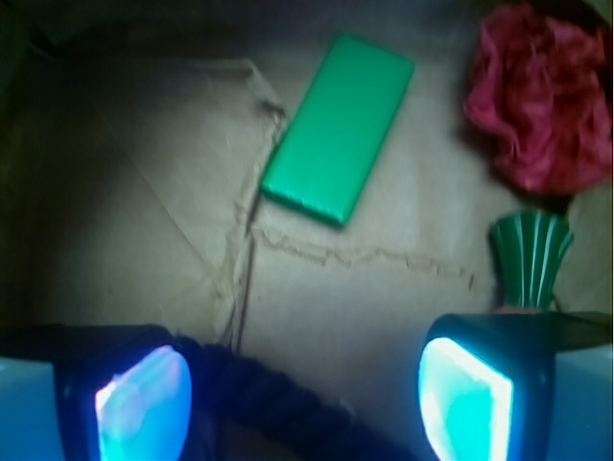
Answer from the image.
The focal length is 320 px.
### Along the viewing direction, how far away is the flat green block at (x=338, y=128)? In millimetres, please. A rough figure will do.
The camera is 98 millimeters from the flat green block at (x=338, y=128).

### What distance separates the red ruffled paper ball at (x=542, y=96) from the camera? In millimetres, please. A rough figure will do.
85 millimeters.

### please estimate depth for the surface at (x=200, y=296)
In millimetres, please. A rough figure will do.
106 millimeters or so.

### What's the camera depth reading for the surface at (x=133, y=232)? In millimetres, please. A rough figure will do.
Maybe 109 millimeters.

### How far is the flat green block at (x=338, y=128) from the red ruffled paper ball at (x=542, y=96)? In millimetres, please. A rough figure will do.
Somewhere around 60 millimeters.

